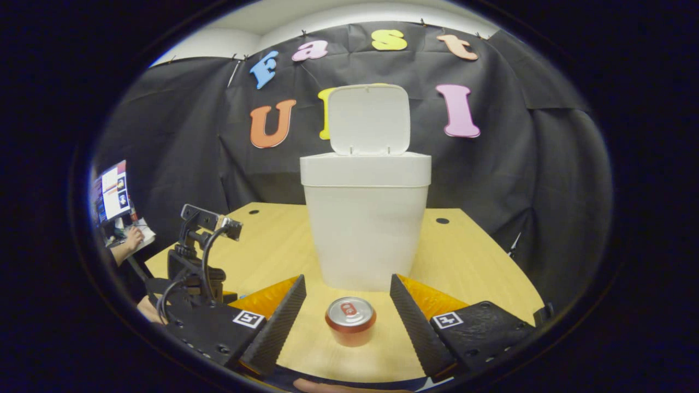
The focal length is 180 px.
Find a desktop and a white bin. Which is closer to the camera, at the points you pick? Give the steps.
Desktop: at (470, 262), depth ≈ 35.9 cm
White bin: at (366, 224), depth ≈ 25.7 cm
Comparison: 25.7 < 35.9
Answer: white bin
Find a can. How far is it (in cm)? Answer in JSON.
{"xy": [350, 320], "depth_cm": 15.5}
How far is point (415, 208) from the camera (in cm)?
23.6
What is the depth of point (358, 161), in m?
0.22
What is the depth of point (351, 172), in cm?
23.0
